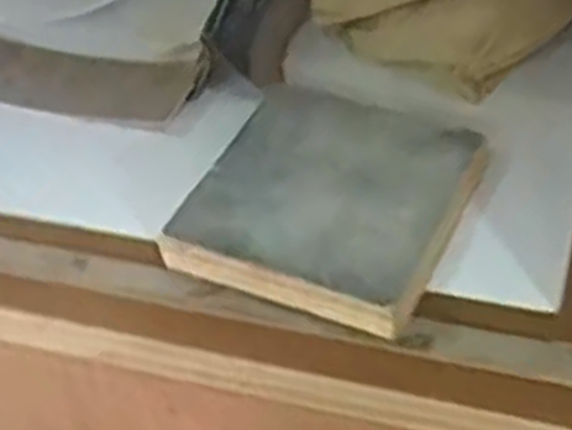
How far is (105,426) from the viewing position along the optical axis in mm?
532

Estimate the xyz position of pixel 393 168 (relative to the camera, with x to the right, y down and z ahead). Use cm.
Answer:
(4.9, -2.1, 44.0)

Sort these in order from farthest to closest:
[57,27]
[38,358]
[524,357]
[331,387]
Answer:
[57,27], [38,358], [331,387], [524,357]

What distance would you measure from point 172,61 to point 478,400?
24.4cm

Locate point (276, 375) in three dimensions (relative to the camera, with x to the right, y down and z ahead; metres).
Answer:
(-0.005, 0.075, 0.450)

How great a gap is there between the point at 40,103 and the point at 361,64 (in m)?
0.175

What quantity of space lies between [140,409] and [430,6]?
249 mm

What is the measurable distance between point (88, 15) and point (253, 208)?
0.669 ft

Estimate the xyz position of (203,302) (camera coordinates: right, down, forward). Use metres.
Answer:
(-0.038, 0.040, 0.445)

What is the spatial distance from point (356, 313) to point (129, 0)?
0.262m

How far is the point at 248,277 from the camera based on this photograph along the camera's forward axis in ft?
1.344

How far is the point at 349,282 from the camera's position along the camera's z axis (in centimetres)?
39.3

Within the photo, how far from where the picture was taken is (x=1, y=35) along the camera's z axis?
572 mm

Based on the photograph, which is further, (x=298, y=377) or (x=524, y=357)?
(x=298, y=377)

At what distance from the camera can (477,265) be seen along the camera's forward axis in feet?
1.372

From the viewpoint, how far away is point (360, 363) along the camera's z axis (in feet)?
1.475

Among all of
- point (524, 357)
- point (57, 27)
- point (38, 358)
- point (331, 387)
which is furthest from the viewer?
point (57, 27)

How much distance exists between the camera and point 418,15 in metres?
0.469

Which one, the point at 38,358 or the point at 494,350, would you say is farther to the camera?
the point at 38,358

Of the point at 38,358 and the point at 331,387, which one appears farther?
the point at 38,358

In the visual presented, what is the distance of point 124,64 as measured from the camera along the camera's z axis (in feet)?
1.765

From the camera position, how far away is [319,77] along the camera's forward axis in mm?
544

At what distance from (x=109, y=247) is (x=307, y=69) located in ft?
0.533
